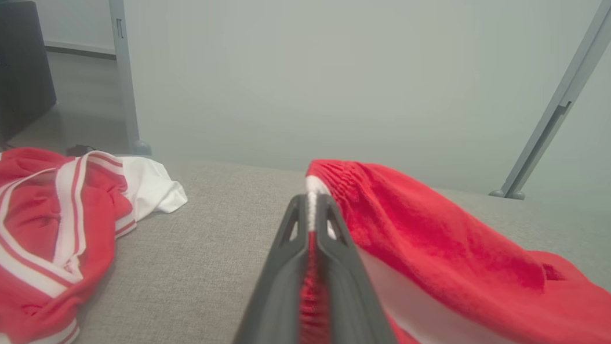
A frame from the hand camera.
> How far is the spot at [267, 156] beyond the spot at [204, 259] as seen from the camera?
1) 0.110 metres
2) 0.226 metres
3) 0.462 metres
3)
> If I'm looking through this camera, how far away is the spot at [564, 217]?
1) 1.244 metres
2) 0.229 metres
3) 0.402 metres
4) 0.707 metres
3)
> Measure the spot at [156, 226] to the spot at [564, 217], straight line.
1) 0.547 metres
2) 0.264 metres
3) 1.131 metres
1)
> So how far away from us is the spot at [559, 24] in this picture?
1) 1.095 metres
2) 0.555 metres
2)
